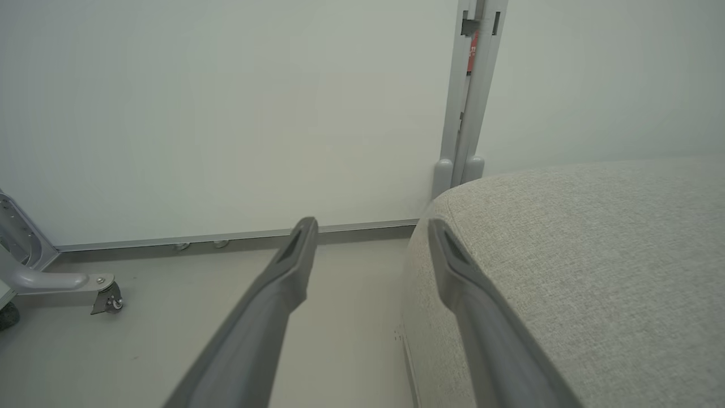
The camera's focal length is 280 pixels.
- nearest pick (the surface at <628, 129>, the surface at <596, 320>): surface at <596, 320>
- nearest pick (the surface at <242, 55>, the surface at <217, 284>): surface at <242, 55>
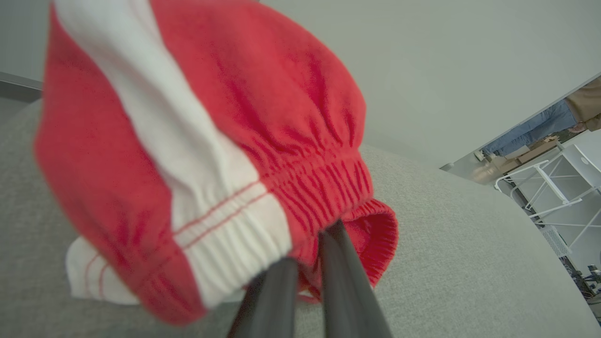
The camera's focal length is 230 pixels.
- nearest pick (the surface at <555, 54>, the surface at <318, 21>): surface at <318, 21>
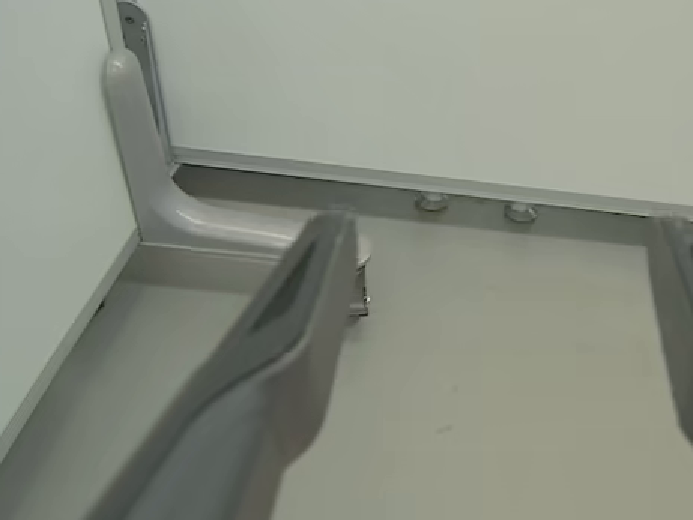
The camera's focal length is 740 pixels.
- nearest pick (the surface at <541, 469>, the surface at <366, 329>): surface at <541, 469>
